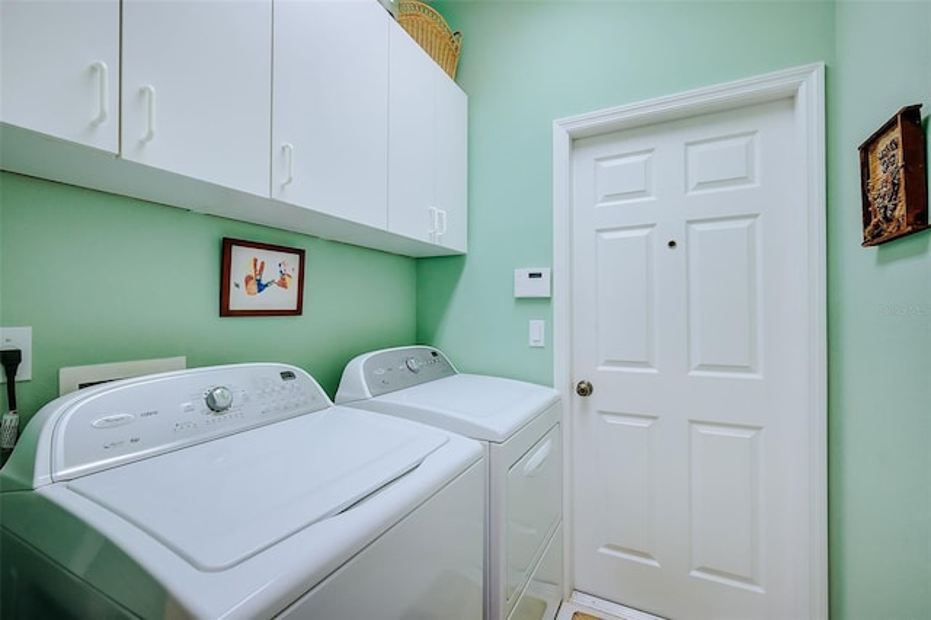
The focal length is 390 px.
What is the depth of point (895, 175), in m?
0.98
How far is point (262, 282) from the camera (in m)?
1.33
